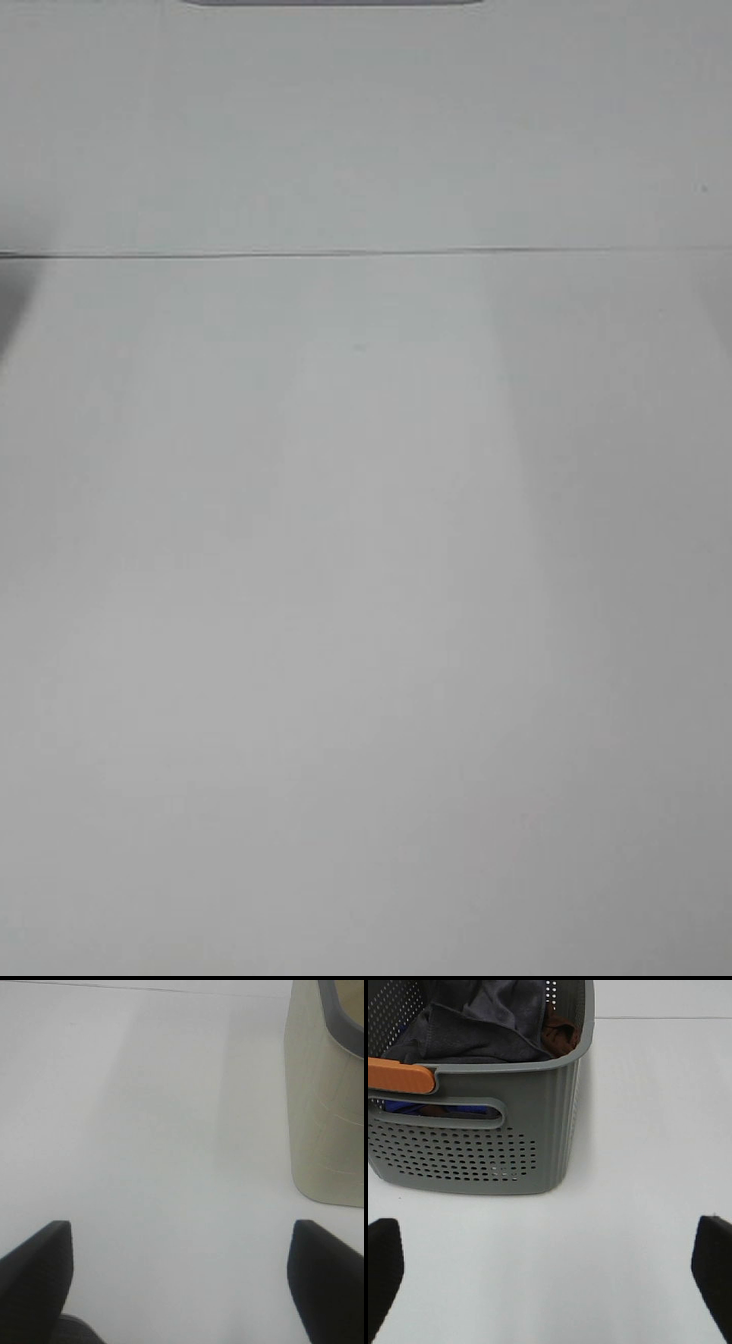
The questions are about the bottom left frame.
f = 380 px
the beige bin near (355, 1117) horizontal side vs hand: right
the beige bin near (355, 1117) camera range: 11.4 inches
